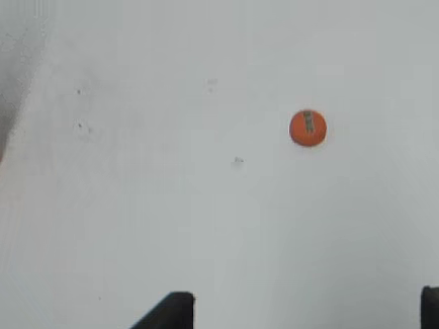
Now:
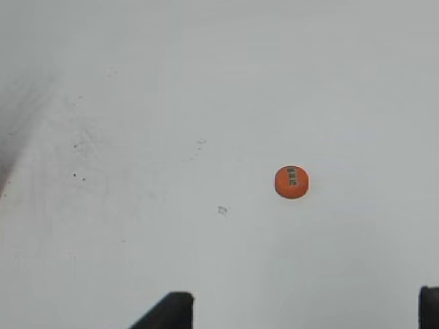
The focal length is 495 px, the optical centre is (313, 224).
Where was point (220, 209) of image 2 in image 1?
[235, 160]
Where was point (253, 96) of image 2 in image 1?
[265, 29]
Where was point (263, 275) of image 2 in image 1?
[279, 233]
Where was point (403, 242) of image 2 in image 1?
[427, 194]
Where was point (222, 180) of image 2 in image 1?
[233, 128]
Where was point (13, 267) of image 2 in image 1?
[24, 226]
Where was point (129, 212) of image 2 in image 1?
[138, 164]
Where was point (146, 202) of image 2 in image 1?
[155, 154]
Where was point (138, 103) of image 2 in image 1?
[141, 41]
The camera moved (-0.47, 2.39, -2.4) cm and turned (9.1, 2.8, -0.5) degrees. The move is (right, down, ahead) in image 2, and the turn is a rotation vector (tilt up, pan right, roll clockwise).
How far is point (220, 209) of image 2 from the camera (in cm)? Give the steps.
Match in image 1: (235, 160)
Lens distortion: small
Corrected for the turn = (235, 160) rotated by (-9.1, -2.8, 0.5) degrees = (211, 238)
Parallax in y = 238 - 209 = 29 px
Pixels from centre = 238 - 224 = 14 px
Depth = (focal length · move down - pixels from centre · move ahead) / parallax = (495 · 2.39 - 14 · (-2.4)) / 29 = (1183.05 - (-33.6)) / 29 = 1216.65 / 29 = 42.0 cm
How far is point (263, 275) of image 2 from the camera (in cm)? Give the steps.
Match in image 1: (279, 233)
Lens distortion: small
Corrected for the turn = (279, 233) rotated by (-9.1, -2.8, 0.5) degrees = (253, 312)
Parallax in y = 312 - 275 = 37 px
Pixels from centre = 312 - 224 = 88 px
Depth = (focal length · move down - pixels from centre · move ahead) / parallax = (495 · 2.39 - 88 · (-2.4)) / 37 = (1183.05 - (-211.2)) / 37 = 1394.25 / 37 = 37.7 cm
